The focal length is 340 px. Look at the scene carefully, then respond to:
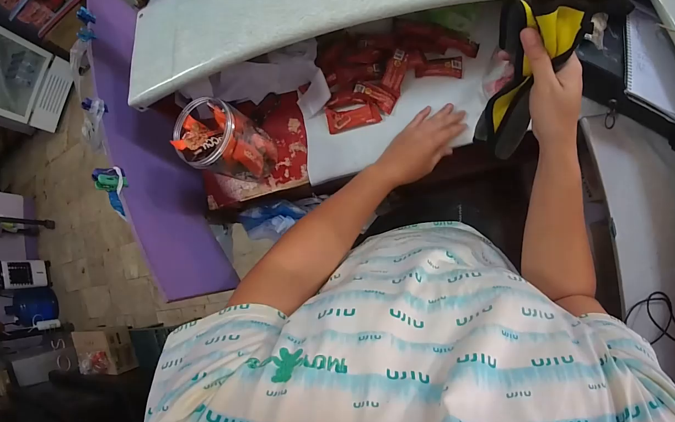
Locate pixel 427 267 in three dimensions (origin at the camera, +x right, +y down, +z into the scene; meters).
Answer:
(0.082, 0.053, 0.303)

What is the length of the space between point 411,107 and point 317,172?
0.671 feet

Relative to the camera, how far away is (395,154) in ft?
1.60

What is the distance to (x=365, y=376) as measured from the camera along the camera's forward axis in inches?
7.57

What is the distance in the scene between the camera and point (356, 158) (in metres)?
0.55

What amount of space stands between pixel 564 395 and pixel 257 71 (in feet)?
2.02

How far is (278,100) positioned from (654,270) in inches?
30.95

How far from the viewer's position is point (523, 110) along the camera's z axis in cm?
29.2

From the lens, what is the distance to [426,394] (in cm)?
18.7

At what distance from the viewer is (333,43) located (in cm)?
55.5

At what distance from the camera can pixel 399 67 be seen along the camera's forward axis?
19.86 inches

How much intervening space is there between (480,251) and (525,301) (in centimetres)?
15.2

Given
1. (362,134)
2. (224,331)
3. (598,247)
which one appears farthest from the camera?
(598,247)

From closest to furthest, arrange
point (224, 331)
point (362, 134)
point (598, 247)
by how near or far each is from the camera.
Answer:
point (224, 331)
point (362, 134)
point (598, 247)

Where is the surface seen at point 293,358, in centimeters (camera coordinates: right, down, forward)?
(-3.1, 9.7, 21.1)

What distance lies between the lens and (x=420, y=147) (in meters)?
0.47

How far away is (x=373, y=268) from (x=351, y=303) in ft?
0.27

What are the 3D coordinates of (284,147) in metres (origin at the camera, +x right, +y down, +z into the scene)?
(-0.093, -0.110, 0.582)

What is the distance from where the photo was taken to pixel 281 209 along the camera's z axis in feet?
2.11

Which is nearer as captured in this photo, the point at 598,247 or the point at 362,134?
the point at 362,134

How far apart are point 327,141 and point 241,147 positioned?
6.56 inches
